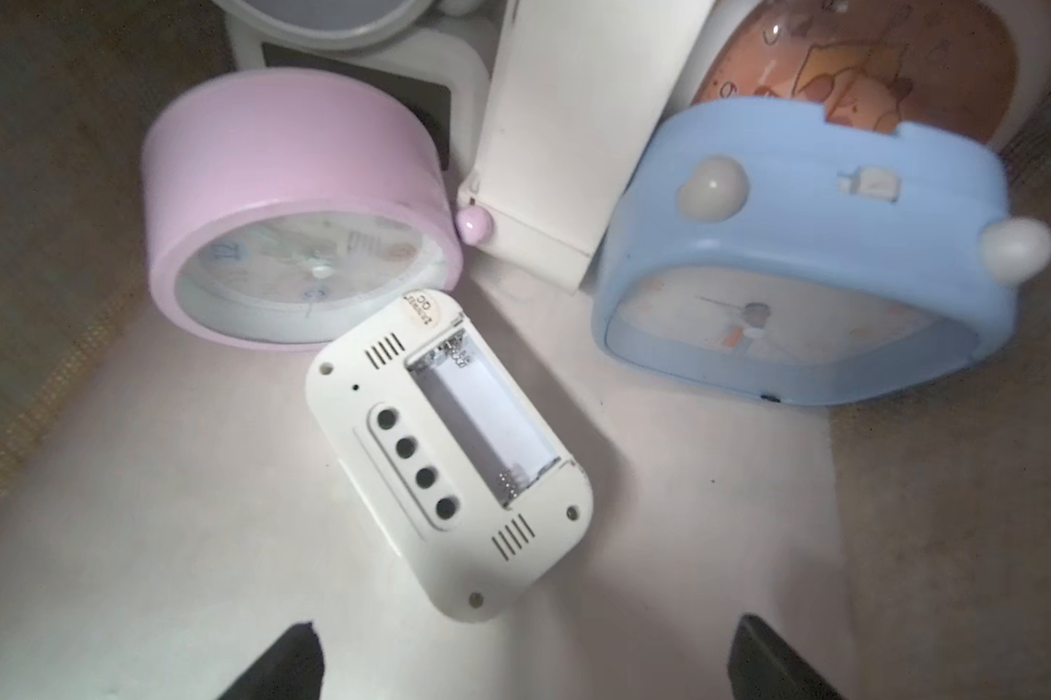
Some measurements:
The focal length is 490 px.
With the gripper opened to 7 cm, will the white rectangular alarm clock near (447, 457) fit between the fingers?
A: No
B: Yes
B
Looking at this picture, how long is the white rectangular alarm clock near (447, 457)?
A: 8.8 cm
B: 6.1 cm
A
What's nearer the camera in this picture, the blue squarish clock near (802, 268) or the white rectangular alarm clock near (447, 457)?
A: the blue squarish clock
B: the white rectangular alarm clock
A
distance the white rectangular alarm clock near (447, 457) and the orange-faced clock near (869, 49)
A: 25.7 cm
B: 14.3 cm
B
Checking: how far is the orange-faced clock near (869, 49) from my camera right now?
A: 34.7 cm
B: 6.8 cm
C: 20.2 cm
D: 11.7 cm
D
